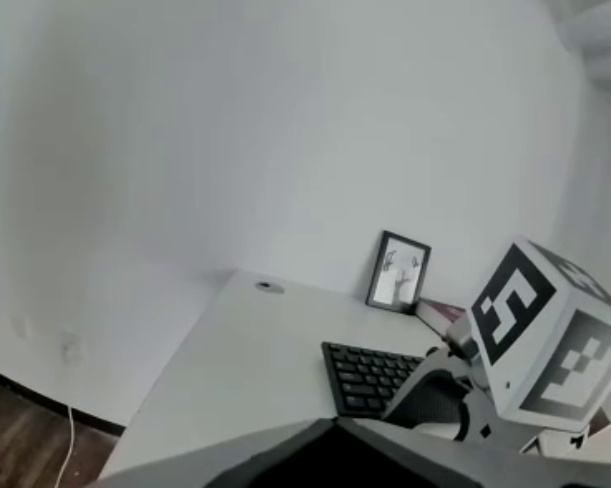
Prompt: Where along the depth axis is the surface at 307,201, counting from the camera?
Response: 24.5in or so.

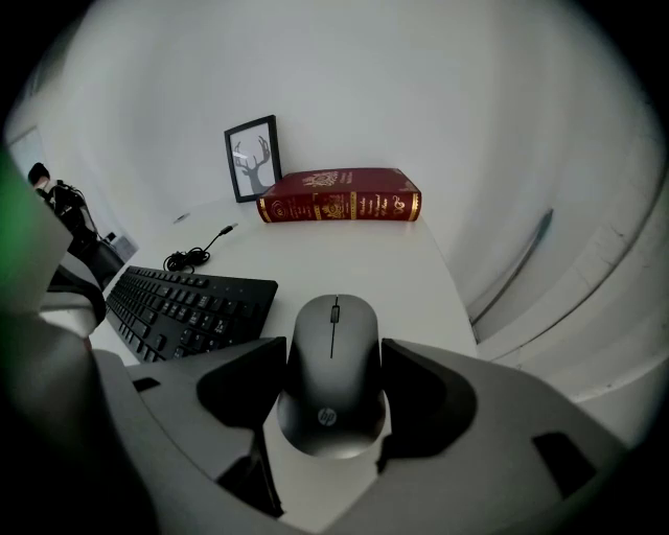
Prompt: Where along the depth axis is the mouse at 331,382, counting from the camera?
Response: 2.8in or so.

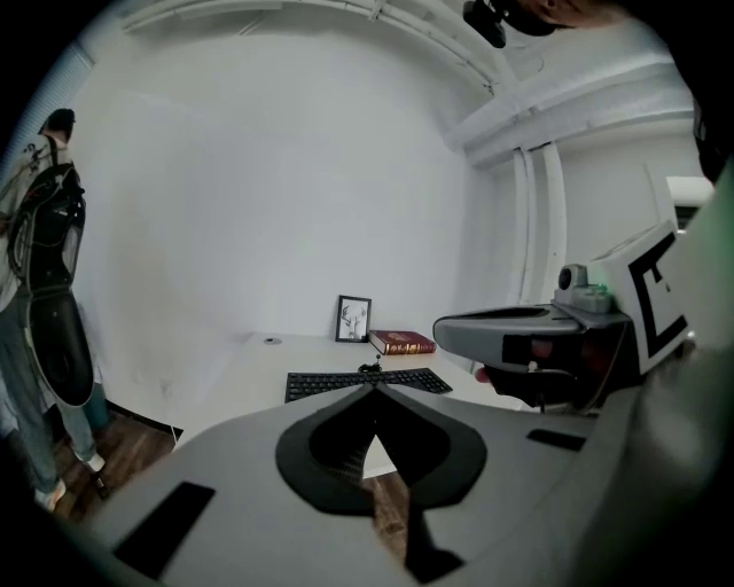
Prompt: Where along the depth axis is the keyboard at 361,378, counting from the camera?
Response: 16.7in or so.

